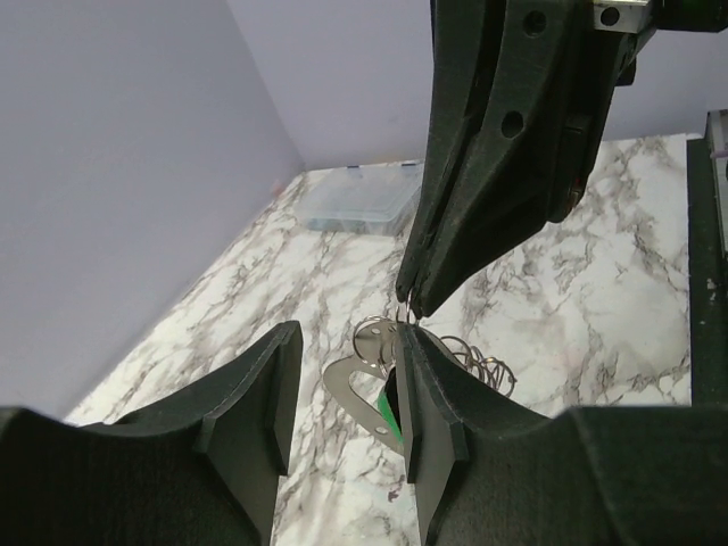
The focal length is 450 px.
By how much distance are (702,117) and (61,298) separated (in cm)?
93.4

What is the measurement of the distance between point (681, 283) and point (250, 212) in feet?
2.383

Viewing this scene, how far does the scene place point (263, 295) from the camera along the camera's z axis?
67.3 centimetres

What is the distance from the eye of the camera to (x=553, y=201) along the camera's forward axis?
0.205m

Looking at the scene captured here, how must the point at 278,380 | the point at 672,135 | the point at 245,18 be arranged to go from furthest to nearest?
1. the point at 245,18
2. the point at 672,135
3. the point at 278,380

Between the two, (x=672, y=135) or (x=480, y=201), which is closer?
(x=480, y=201)

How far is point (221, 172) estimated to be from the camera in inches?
32.56

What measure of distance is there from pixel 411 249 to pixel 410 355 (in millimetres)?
69

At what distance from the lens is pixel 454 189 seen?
6.99 inches

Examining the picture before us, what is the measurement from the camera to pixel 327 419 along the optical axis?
1.504ft

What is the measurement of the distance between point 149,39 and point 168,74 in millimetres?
54

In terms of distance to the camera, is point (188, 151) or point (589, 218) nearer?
point (589, 218)

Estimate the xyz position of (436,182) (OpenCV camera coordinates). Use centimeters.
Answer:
(2.8, -3.9, 18.0)

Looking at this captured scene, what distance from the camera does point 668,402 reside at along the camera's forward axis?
35.6 centimetres

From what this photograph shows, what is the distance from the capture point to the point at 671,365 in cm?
37.7

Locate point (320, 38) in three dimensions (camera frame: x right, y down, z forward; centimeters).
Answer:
(-8.5, -42.8, 78.8)

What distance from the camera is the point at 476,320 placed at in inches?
19.33

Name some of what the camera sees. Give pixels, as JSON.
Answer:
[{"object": "green key", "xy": [395, 413]}, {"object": "silvery tag", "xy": [350, 395]}]
